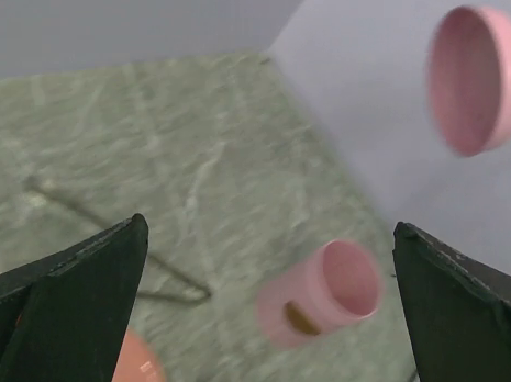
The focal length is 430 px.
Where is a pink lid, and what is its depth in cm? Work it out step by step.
Position in the image: (479, 81)
Endpoints: (480, 8), (480, 152)
Apparent span = 152 - 8 = 144 px
True span ≈ 9.9 cm
Depth = focal length × true span / apparent span = 430 × 9.9 / 144 = 29.6 cm
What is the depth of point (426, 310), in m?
0.114
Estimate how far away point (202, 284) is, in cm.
59.6
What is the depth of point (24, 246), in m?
0.494
